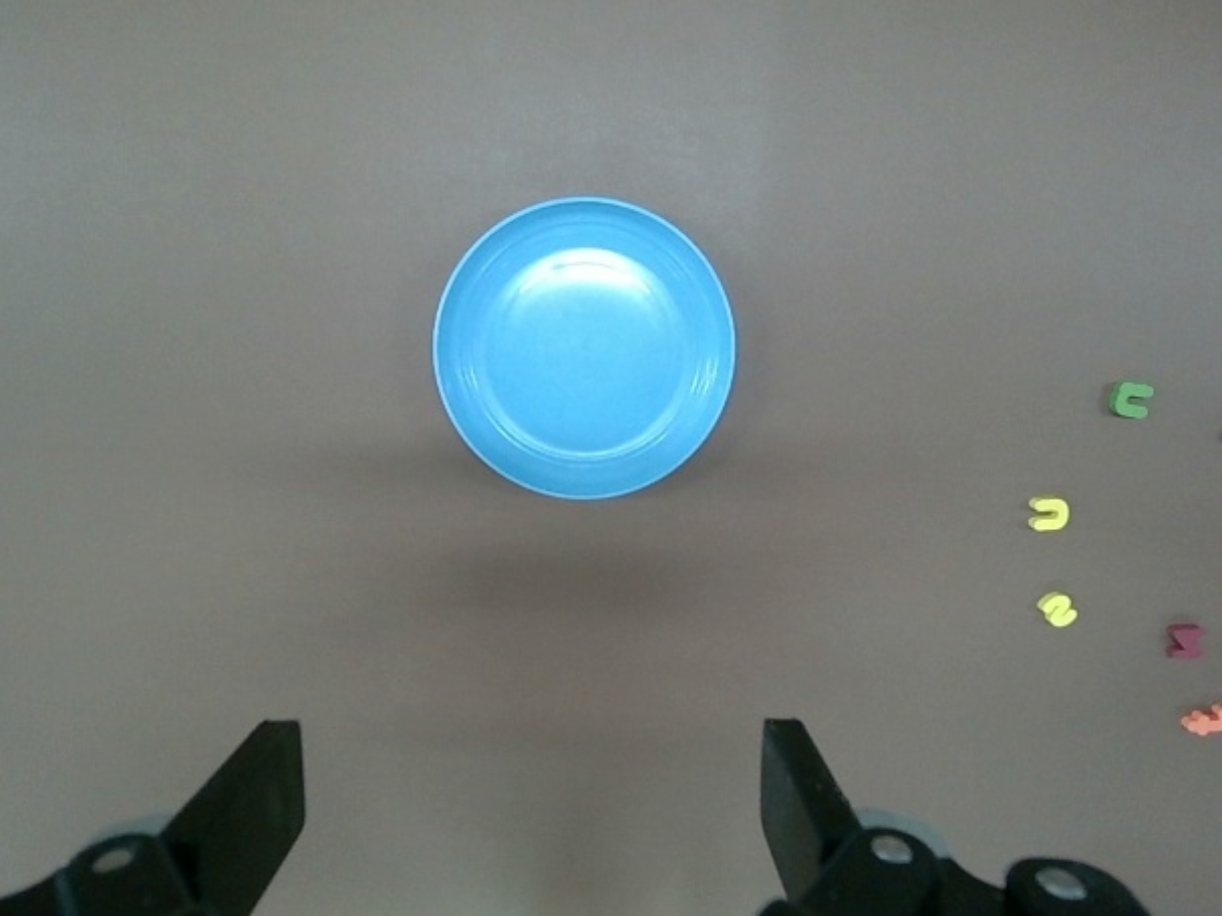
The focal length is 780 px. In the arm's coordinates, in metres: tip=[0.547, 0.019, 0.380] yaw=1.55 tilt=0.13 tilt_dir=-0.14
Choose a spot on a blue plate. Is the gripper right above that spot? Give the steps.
Blue plate: pixel (584, 323)
Spot straight below the gripper: (576, 414)
Error right in the picture ≈ 0.007 m
Error up in the picture ≈ 0.060 m
Picture right, in the arm's axes = (cos(yaw), sin(yaw)) = (cos(1.55), sin(1.55)) = (0.021, 1.000)
Picture up, in the arm's axes = (-sin(yaw), cos(yaw)) = (-1.000, 0.021)
Move = error right × picture right + error up × picture up = 0.007 × (0.021, 1.000) + 0.060 × (-1.000, 0.021) = (-0.060, 0.008) m
Goal = tip + move = (0.547, 0.019) + (-0.060, 0.008) = (0.487, 0.027) m
Distance to move = √((-0.060)² + 0.008²) = 0.061 m
Lined up (within 0.02 m)? 0.061 ≥ 0.02, so no
